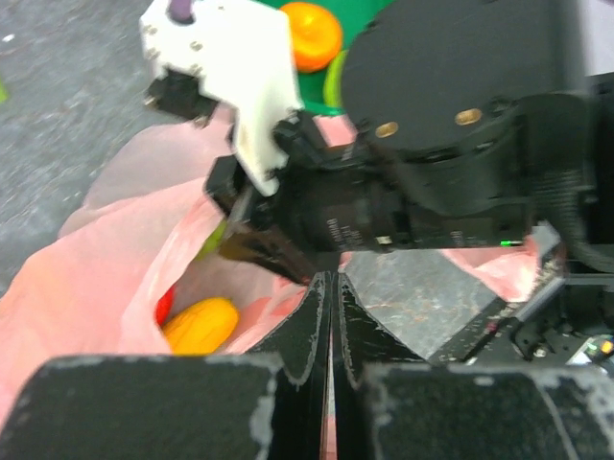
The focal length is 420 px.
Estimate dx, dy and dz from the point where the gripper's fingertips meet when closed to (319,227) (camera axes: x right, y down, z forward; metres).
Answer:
(-0.003, -0.020, 0.057)

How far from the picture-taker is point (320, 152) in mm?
205

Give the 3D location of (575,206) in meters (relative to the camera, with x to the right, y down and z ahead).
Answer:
(0.090, -0.008, 0.132)

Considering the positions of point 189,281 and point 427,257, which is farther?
point 427,257

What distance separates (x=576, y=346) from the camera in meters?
0.479

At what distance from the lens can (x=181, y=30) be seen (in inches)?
5.90

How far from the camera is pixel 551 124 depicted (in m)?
0.106

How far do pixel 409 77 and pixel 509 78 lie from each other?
2.6 centimetres

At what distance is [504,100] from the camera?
9.9 cm

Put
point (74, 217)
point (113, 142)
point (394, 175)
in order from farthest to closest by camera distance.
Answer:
point (113, 142), point (74, 217), point (394, 175)

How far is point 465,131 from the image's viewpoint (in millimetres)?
103

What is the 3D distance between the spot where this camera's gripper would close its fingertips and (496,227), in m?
0.074

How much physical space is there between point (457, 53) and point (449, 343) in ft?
1.392

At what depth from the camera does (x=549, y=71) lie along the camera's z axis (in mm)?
94

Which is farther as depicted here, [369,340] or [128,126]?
[128,126]

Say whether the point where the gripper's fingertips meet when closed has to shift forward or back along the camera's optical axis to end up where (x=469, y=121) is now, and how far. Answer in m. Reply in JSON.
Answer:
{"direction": "back", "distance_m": 0.047}

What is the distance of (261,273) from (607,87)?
357mm

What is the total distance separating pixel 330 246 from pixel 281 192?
0.131 ft

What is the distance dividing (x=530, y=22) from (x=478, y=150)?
0.033 meters

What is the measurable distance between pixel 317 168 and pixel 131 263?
0.211 metres

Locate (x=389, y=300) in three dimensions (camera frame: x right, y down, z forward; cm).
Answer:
(9.4, 8.0, 46.8)

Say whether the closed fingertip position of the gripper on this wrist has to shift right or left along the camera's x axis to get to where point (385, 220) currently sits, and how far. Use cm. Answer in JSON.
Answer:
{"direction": "right", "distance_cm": 2.6}

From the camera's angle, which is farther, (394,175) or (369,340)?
(394,175)

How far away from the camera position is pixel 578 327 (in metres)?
0.469

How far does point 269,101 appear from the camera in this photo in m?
0.180

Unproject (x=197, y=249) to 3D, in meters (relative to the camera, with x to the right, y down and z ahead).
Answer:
(-0.070, 0.013, 0.272)

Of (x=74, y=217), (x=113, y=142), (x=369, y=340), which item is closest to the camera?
(x=369, y=340)
